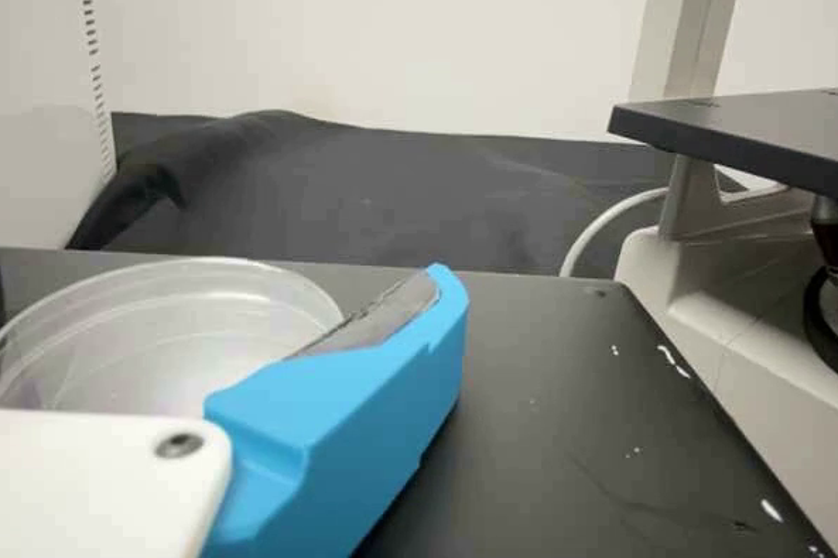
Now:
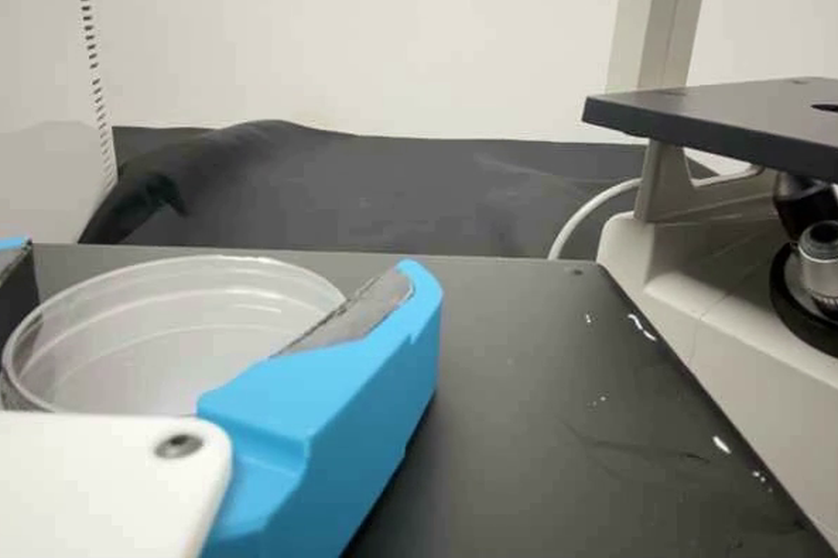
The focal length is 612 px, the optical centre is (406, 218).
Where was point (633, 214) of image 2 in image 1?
[657, 229]
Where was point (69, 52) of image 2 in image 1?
[67, 37]
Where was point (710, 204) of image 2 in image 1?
[738, 221]
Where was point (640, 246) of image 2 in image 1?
[664, 264]
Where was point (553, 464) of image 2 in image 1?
[582, 530]
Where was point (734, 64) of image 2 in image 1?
[751, 68]
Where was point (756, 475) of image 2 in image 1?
[813, 550]
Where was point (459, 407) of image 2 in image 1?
[475, 456]
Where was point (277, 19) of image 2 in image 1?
[285, 8]
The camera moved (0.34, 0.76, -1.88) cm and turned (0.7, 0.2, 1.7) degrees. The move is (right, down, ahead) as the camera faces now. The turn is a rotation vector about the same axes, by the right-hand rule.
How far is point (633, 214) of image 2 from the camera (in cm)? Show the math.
Same point in image 1: (657, 229)
Lens distortion: small
Without the rotation = (657, 229) rotated by (-0.7, -0.2, -1.7) degrees = (655, 229)
Disparity in x = 655 - 633 = 22 px
Pixels from centre = 655 - 406 = 249 px
Depth = (focal length * move right - pixels from centre * move ahead) / disparity = (612 * 0.34 - 249 * (-1.88)) / 22 = (208.08 - (-468.12)) / 22 = 676.2 / 22 = 30.7 cm
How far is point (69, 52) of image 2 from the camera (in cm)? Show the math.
Same point in image 1: (67, 37)
Lens distortion: small
Without the rotation = (67, 37) rotated by (-0.7, -0.2, -1.7) degrees = (60, 55)
Disparity in x = 60 - 69 = -9 px, too small to triangulate
Depth: about 55.5 cm
